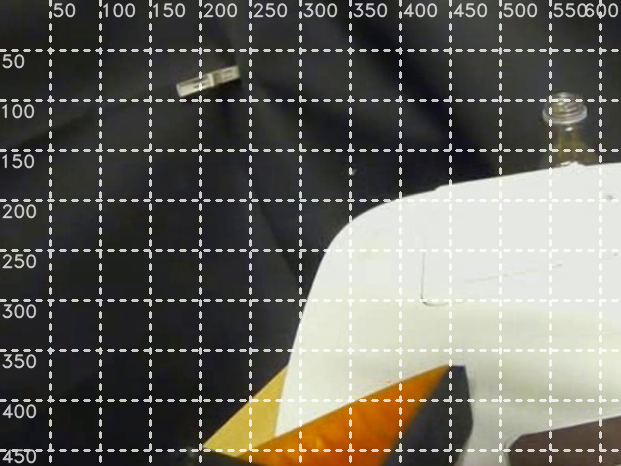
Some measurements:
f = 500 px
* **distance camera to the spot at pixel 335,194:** 88.2 centimeters.
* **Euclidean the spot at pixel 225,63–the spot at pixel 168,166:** 21.6 centimeters.
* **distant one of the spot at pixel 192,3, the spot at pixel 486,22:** The spot at pixel 192,3.
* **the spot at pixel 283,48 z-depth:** 76.6 centimeters.
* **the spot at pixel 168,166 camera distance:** 81.5 centimeters.
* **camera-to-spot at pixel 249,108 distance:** 84.9 centimeters.
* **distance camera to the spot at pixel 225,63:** 81.8 centimeters.
